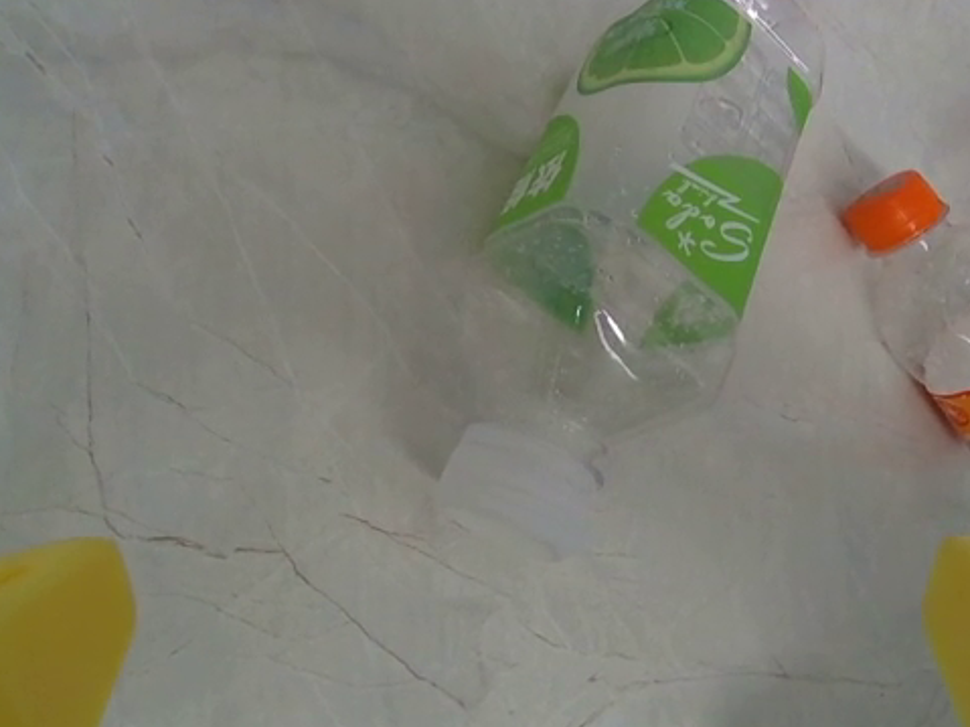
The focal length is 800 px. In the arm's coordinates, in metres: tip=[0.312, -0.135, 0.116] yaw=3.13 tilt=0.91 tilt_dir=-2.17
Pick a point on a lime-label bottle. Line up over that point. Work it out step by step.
Lime-label bottle: at (644, 227)
Going straight down, the gripper lands at: (261, 543)
Gap right in the picture ≈ 0.057 m
Gap up in the picture ≈ 0.065 m
Picture right, in the arm's axes = (cos(yaw), sin(yaw)) = (cos(3.13), sin(3.13)) = (-1.000, 0.012)
Picture up, in the arm's axes = (-sin(yaw), cos(yaw)) = (-0.012, -1.000)
Move = gap right × picture right + gap up × picture up = 0.057 × (-1.000, 0.012) + 0.065 × (-0.012, -1.000) = (-0.058, -0.064) m
Goal = tip + move = (0.312, -0.135) + (-0.058, -0.064) = (0.254, -0.199) m
Length of the move = √((-0.058)² + (-0.064)²) = 0.086 m
Already lined up (within 0.02 m)? 0.086 ≥ 0.02, so no
